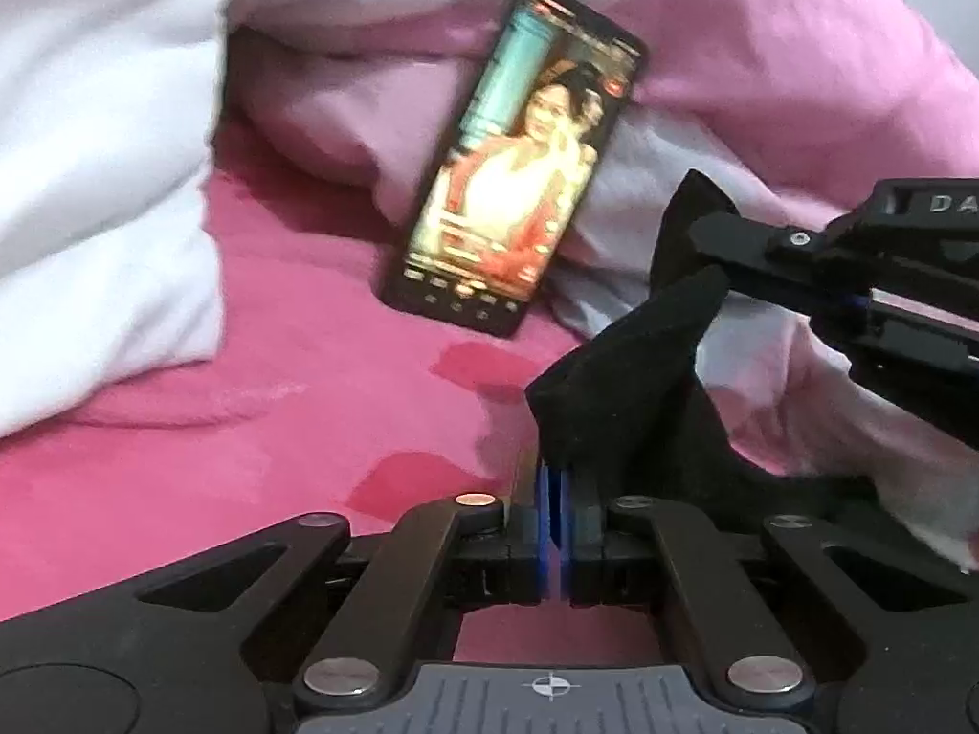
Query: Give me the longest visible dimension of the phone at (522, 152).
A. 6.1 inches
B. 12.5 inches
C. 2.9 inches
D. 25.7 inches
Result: A. 6.1 inches
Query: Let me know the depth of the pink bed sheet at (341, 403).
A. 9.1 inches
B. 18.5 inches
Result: A. 9.1 inches
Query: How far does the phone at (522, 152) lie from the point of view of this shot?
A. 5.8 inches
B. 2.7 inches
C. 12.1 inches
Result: C. 12.1 inches
